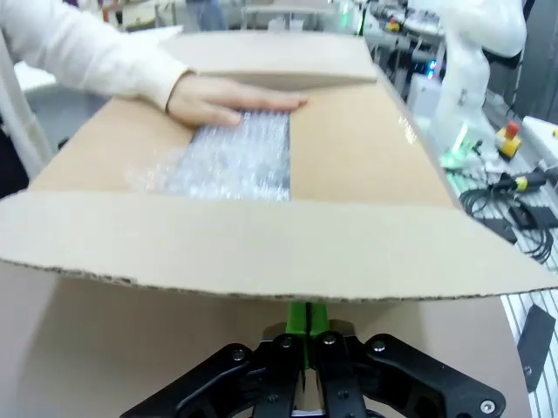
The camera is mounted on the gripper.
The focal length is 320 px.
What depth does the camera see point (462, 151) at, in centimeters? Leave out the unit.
68.2
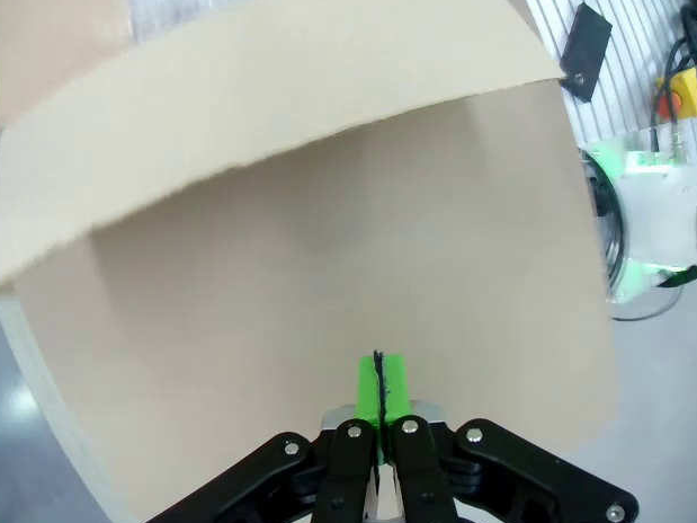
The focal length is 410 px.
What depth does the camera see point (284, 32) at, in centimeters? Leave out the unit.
19.2
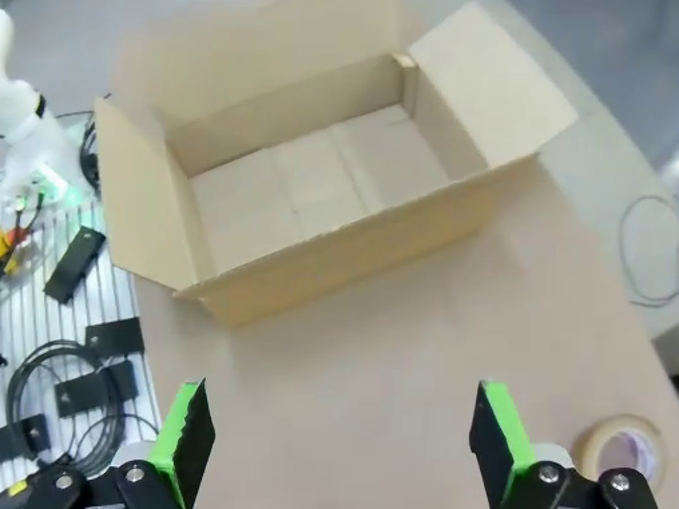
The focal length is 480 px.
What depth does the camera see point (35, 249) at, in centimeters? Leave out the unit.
84.2
